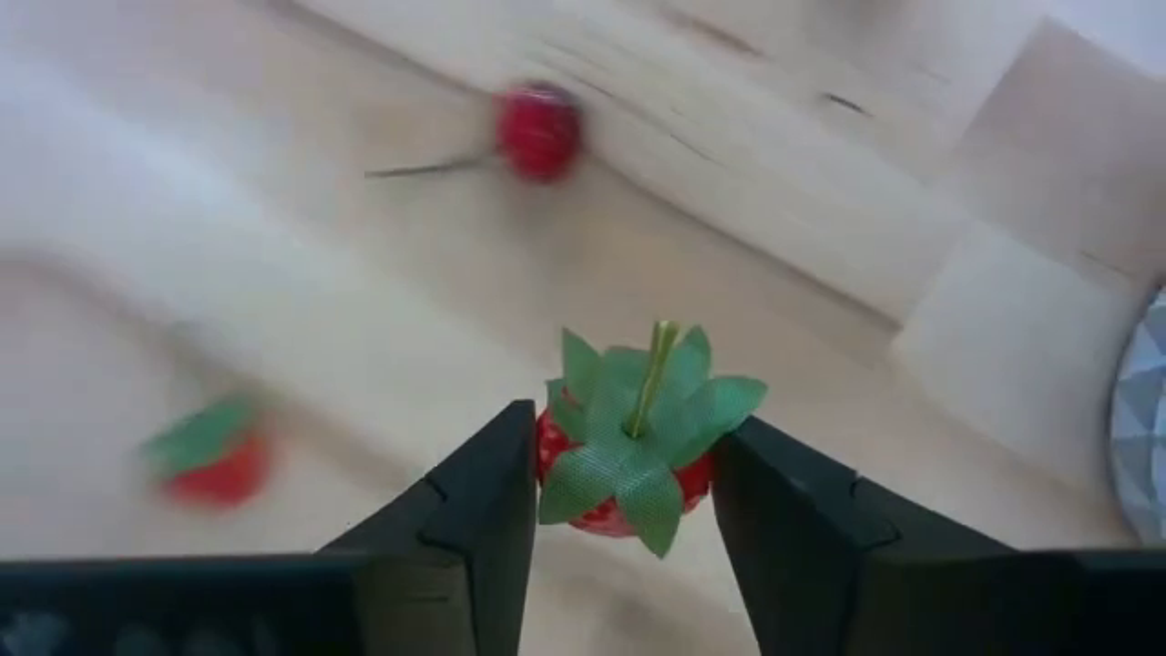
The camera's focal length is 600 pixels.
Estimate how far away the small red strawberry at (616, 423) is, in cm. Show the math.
Real size: about 2.9 cm
Edges: (547, 404), (712, 451)
Size in pixels = sqrt((712 - 547)^2 + (451 - 404)^2) = 172 px
Distance from the camera = focal length * real size / size in pixels = 600 * 2.9 / 172 = 10.1 cm
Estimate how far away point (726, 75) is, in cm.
14.1
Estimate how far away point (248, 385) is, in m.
0.170
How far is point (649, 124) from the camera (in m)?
0.145
